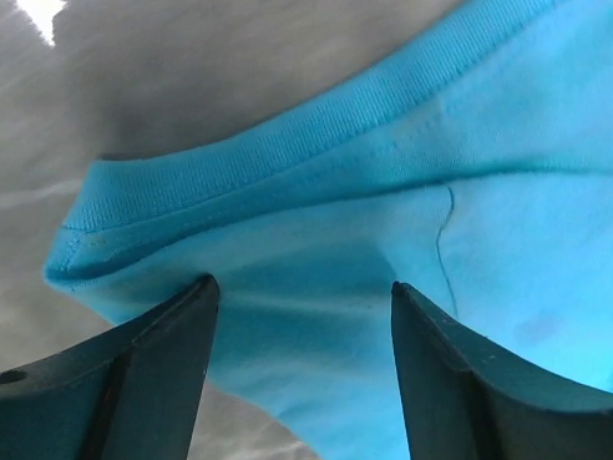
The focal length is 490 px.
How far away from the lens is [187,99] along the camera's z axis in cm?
12.3

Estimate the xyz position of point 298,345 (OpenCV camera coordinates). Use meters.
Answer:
(-0.003, 0.041, 0.172)

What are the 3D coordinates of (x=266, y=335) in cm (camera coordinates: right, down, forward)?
(-1.4, 3.6, 16.5)

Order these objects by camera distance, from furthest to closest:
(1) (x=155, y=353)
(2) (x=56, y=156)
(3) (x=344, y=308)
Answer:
1. (3) (x=344, y=308)
2. (2) (x=56, y=156)
3. (1) (x=155, y=353)

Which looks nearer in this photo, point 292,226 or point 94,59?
point 94,59

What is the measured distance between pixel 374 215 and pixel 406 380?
1.95 inches

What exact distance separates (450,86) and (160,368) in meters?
0.10

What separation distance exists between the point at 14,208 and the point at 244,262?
6.2 centimetres

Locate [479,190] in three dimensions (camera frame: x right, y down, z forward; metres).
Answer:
(0.054, -0.012, 0.151)

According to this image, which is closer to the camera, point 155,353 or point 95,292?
point 155,353

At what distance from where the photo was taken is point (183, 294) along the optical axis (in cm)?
12.8

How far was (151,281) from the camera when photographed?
13.9 cm

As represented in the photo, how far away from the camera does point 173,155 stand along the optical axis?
12.8cm

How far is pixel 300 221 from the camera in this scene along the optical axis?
142mm

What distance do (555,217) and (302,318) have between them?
93 millimetres

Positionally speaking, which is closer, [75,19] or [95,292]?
[75,19]

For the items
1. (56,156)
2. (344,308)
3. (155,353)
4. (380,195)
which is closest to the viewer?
(155,353)

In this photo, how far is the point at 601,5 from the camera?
0.13 metres

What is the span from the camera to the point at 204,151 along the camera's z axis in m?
0.13

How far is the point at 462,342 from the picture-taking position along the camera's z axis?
0.09m

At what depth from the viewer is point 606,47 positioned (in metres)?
0.14

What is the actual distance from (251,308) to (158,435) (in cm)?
5.8

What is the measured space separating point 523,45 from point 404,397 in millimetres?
100
